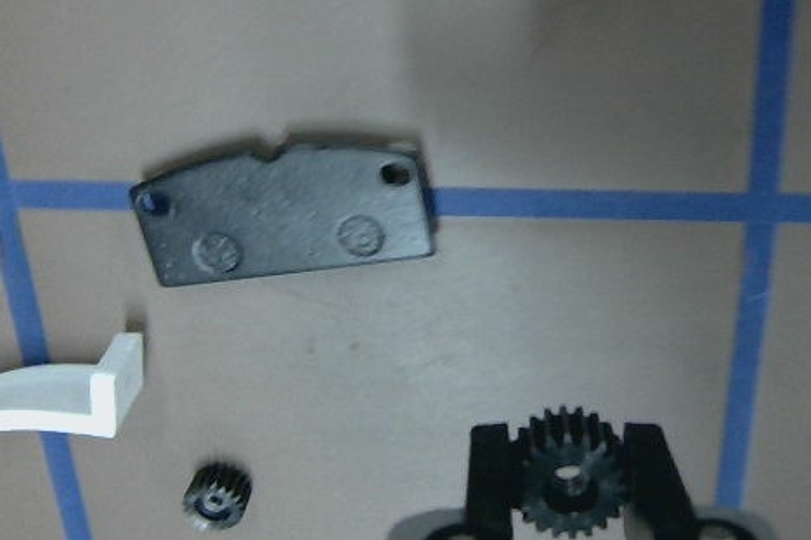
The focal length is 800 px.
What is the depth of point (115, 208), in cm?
25.6
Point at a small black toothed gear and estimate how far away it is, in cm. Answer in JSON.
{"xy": [570, 450], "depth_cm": 14.3}
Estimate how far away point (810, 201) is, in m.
0.255
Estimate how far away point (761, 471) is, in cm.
29.1
